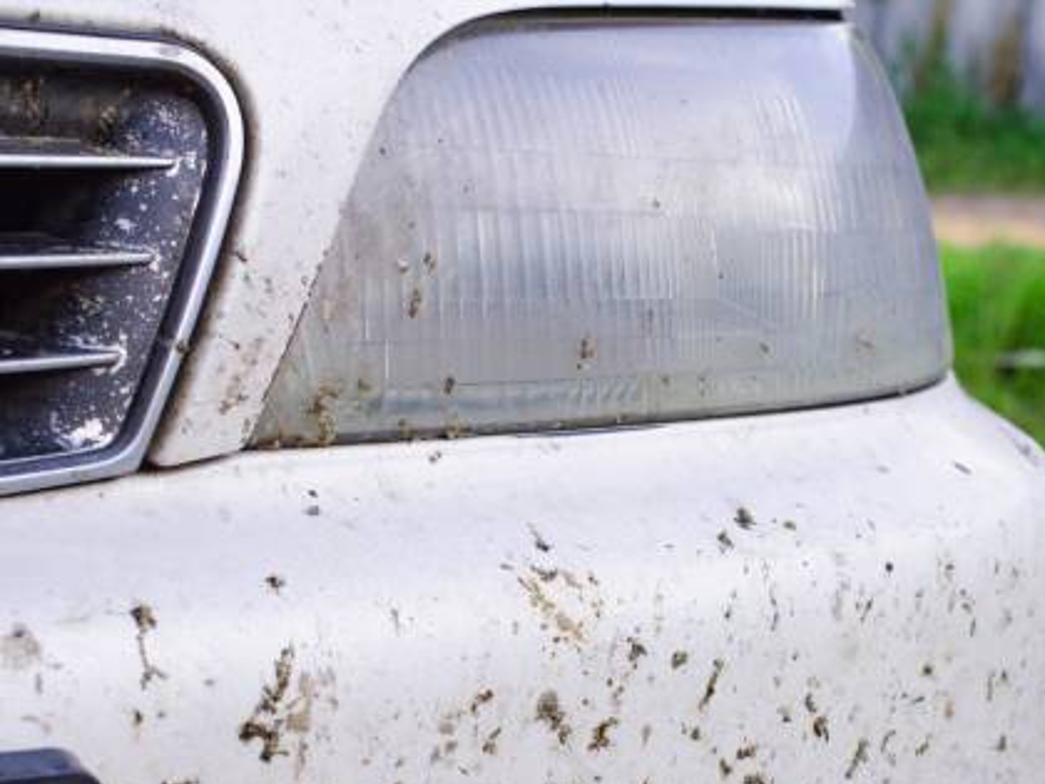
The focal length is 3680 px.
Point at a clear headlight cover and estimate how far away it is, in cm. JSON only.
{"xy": [620, 235], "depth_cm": 195.8}
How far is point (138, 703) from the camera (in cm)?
168.7
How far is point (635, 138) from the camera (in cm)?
197.3
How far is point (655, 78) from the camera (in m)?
2.00
